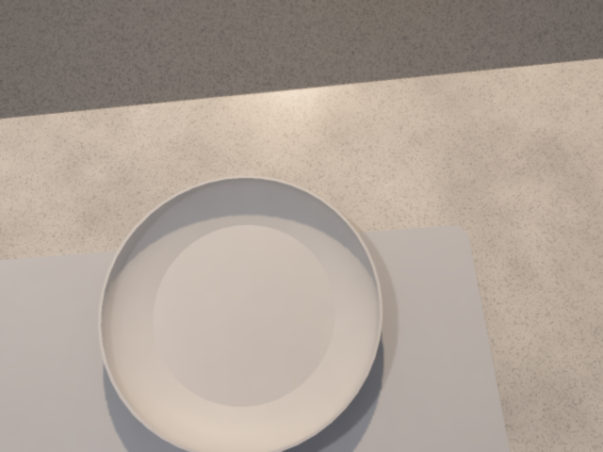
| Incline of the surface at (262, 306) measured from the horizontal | 0 degrees |
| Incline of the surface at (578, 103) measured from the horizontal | 0 degrees |
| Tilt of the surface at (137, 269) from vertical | 60 degrees |
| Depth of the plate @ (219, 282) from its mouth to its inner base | 2.0 centimeters |
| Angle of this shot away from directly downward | 19 degrees |
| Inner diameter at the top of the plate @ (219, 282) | 16.0 centimeters |
